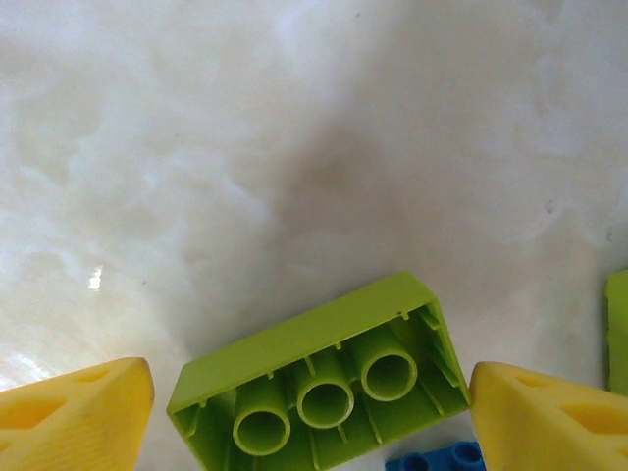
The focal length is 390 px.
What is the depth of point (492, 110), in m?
0.099
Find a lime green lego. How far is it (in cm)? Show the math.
Pixel: (371, 387)
Opposite edges: (188, 446), (448, 334)
Apparent size = sqrt((448 - 188)^2 + (446 - 334)^2) = 283 px
Physical size: about 6.5 cm
Distance = focal length * physical size / apparent size = 390 * 6.5 / 283 = 9.0 cm
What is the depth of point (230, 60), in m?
0.089
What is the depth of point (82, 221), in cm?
9.4
